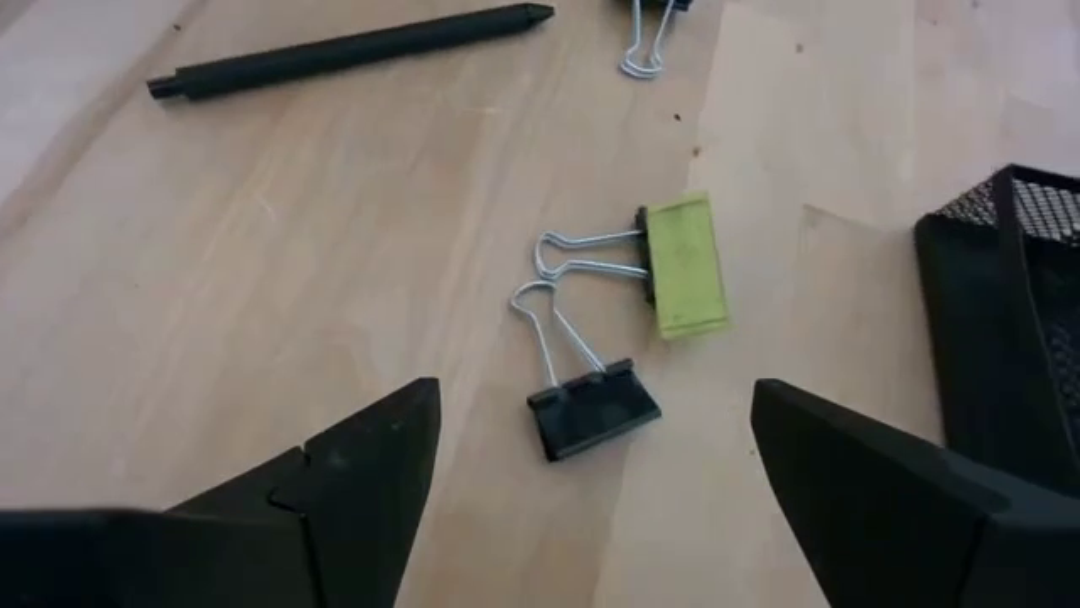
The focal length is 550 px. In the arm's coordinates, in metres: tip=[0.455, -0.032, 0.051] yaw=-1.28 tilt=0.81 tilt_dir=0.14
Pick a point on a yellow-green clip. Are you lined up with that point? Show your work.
Yellow-green clip: at (689, 264)
Where the gripper would land if lowered vertically: (556, 444)
Error right in the image ≈ 0.040 m
Error up in the image ≈ 0.053 m
Image right, in the arm's axes = (cos(yaw), sin(yaw)) = (cos(-1.28), sin(-1.28)) = (0.287, -0.958)
Image up, in the arm's axes = (-sin(yaw), cos(yaw)) = (0.958, 0.287)
Move = error right × image right + error up × image up = 0.040 × (0.287, -0.958) + 0.053 × (0.958, 0.287) = (0.062, -0.023) m
Target = tip + move = (0.455, -0.032) + (0.062, -0.023) = (0.517, -0.055) m
Distance to move = √(0.062² + (-0.023)²) = 0.066 m
Lined up (within 0.02 m)? 0.066 ≥ 0.02, so no
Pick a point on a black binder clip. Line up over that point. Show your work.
Black binder clip: at (591, 411)
Where the gripper would land if lowered vertically: (556, 444)
Error right in the image ≈ 0.010 m
Error up in the image ≈ 0.009 m
Image right, in the arm's axes = (cos(yaw), sin(yaw)) = (cos(-1.28), sin(-1.28)) = (0.287, -0.958)
Image up, in the arm's axes = (-sin(yaw), cos(yaw)) = (0.958, 0.287)
Move = error right × image right + error up × image up = 0.010 × (0.287, -0.958) + 0.009 × (0.958, 0.287) = (0.011, -0.007) m
Target = tip + move = (0.455, -0.032) + (0.011, -0.007) = (0.466, -0.039) m
Distance to move = √(0.011² + (-0.007)²) = 0.013 m
Lined up before moving (within 0.02 m)? 0.013 < 0.02, so yes
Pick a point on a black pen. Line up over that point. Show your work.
Black pen: at (346, 49)
Where the gripper would land if lowered vertically: (556, 444)
Error right in the image ≈ -0.074 m
Error up in the image ≈ 0.133 m
Image right, in the arm's axes = (cos(yaw), sin(yaw)) = (cos(-1.28), sin(-1.28)) = (0.287, -0.958)
Image up, in the arm's axes = (-sin(yaw), cos(yaw)) = (0.958, 0.287)
Move = error right × image right + error up × image up = -0.074 × (0.287, -0.958) + 0.133 × (0.958, 0.287) = (0.106, 0.109) m
Target = tip + move = (0.455, -0.032) + (0.106, 0.109) = (0.561, 0.077) m
Distance to move = √(0.106² + 0.109²) = 0.152 m
Lined up before moving (within 0.02 m)? 0.152 ≥ 0.02, so no
